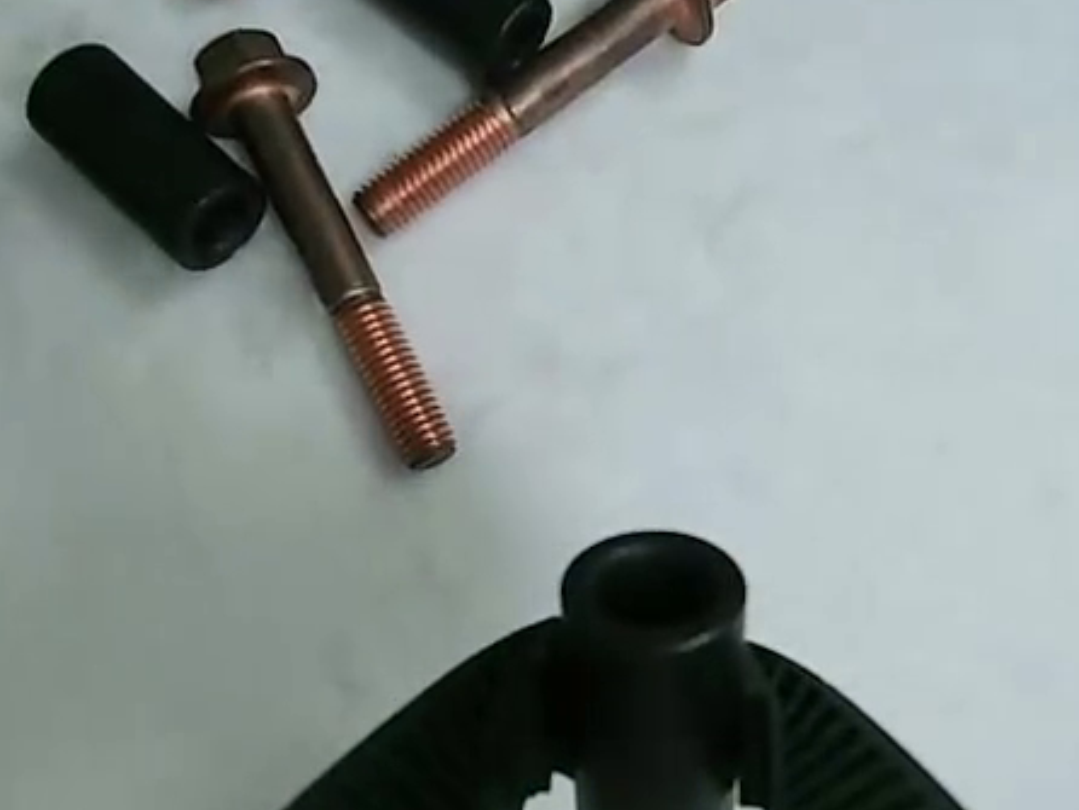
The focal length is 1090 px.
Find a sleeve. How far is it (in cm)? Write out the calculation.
Pixel: (148, 155)
Edges: (107, 196), (183, 114)
Apparent span = √((183 - 107)² + (196 - 114)²) = 112 px
Actual span ≈ 1.7 cm
Distance from the camera = focal length × actual span / apparent span = 1090 × 1.7 / 112 = 16.5 cm
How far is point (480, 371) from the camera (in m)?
0.180
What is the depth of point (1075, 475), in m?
0.191
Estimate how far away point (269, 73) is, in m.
0.171
